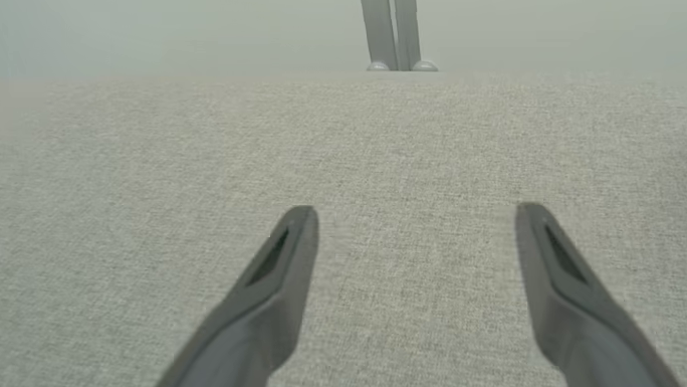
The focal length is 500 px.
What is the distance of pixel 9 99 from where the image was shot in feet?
1.602

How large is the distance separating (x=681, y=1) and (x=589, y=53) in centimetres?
12.2

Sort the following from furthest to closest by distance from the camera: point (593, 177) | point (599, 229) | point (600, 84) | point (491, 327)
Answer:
1. point (600, 84)
2. point (593, 177)
3. point (599, 229)
4. point (491, 327)

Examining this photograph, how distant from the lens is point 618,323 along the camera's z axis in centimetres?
7.4

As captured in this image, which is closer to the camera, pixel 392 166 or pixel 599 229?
pixel 599 229

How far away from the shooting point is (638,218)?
225mm

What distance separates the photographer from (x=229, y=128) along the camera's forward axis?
0.359m

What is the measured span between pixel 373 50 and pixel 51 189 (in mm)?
507

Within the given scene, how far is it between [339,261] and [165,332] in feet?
0.265

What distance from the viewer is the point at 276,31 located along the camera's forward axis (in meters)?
0.768

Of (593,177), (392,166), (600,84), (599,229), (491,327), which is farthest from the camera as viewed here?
(600,84)

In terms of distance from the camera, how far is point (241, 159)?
32.0 cm

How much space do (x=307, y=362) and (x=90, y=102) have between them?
1.144ft

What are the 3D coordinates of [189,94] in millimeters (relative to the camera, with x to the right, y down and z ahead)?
(-127, -82, 426)

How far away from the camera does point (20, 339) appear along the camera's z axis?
240mm

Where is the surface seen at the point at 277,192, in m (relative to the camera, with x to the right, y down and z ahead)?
(-0.036, 0.000, 0.287)

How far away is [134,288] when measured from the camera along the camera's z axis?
249 mm

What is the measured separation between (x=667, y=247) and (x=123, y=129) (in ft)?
1.190

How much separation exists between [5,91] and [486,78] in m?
0.456

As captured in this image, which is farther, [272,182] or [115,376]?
[272,182]

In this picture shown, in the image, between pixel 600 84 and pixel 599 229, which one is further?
pixel 600 84

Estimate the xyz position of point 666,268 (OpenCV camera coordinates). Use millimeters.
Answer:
(139, 33, 200)

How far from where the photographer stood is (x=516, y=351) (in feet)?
0.610
